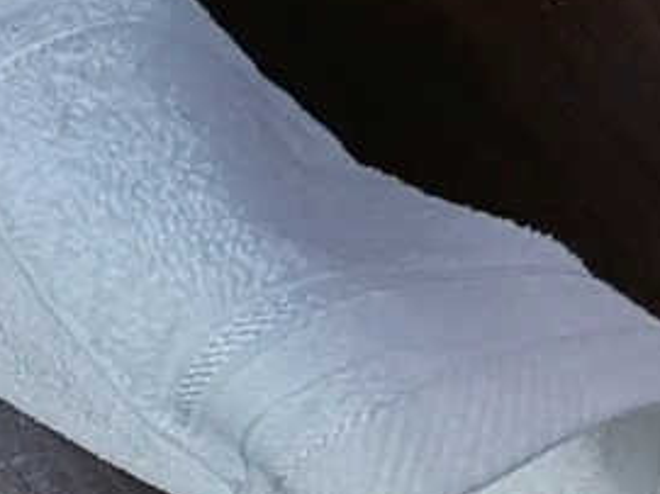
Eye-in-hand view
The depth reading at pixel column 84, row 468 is 22.9 centimetres.
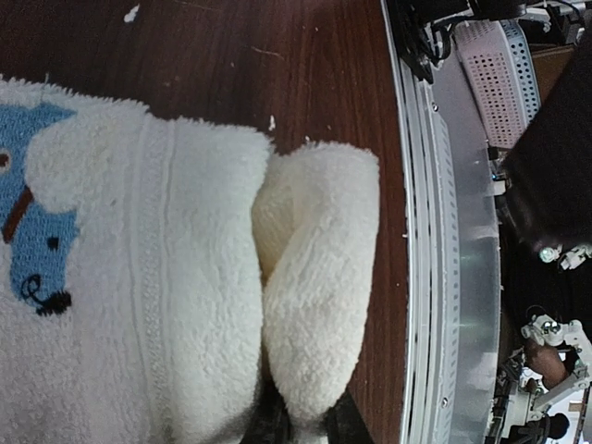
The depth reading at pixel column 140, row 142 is 6.6 centimetres.
